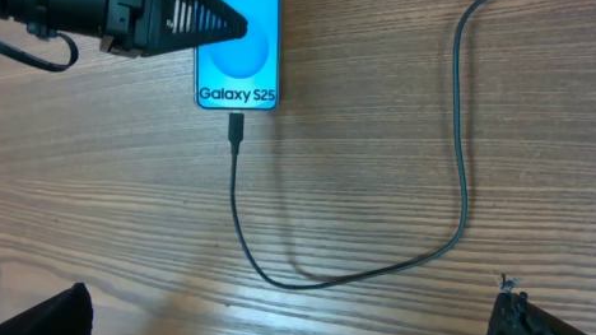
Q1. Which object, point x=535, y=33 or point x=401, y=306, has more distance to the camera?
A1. point x=401, y=306

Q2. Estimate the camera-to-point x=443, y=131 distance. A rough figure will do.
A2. 31 centimetres

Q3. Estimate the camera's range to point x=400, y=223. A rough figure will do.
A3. 33 centimetres

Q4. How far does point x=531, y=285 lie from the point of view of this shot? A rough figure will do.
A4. 30 centimetres

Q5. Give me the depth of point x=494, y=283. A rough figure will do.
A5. 31 centimetres

